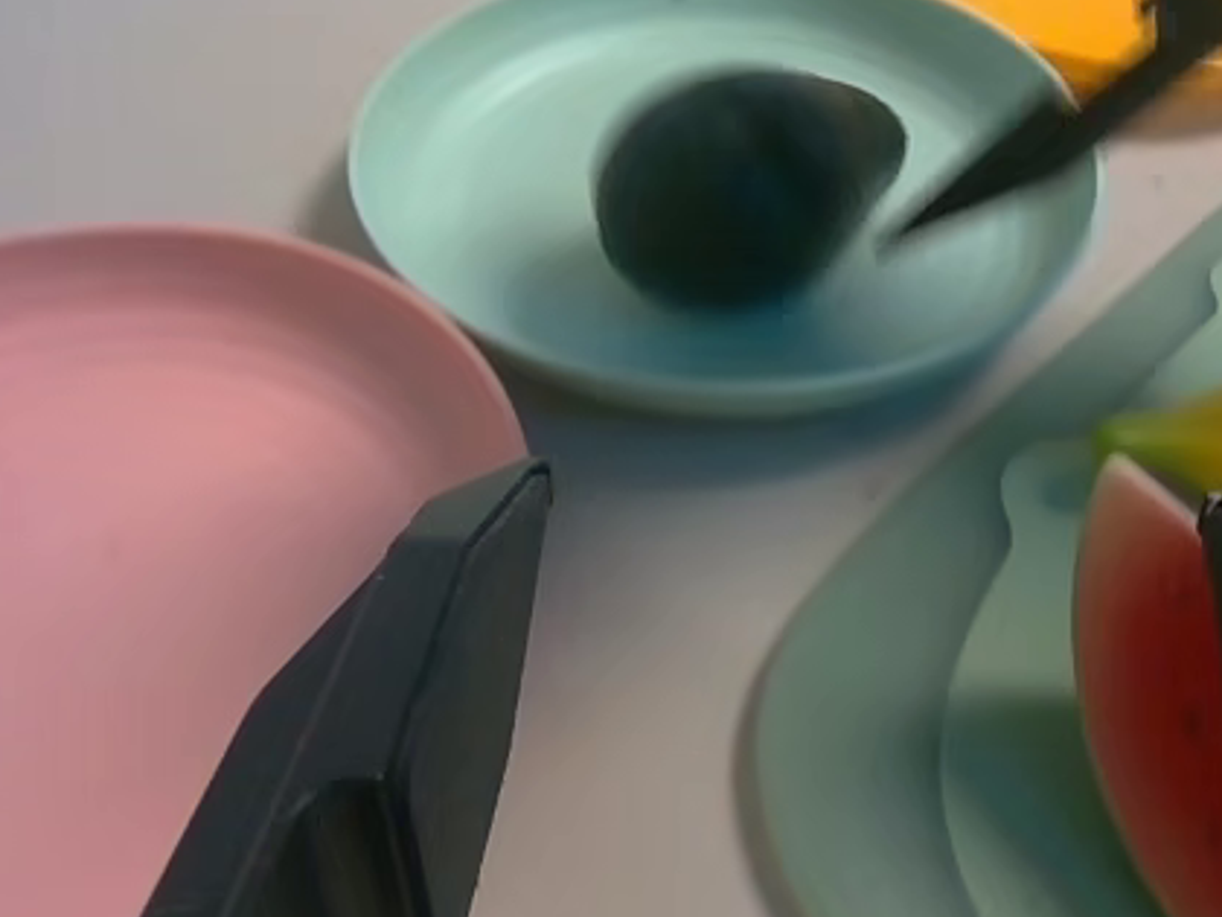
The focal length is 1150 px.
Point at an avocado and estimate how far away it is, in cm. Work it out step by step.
Position in the image: (731, 184)
Opposite edges: (634, 284), (836, 82)
Size in pixels = sqrt((836 - 634)^2 + (284 - 82)^2) = 286 px
Real size: about 6.4 cm
Depth = focal length * real size / size in pixels = 1150 * 6.4 / 286 = 25.7 cm
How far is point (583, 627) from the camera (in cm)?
21.5
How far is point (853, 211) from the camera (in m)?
0.259
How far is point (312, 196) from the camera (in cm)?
29.8
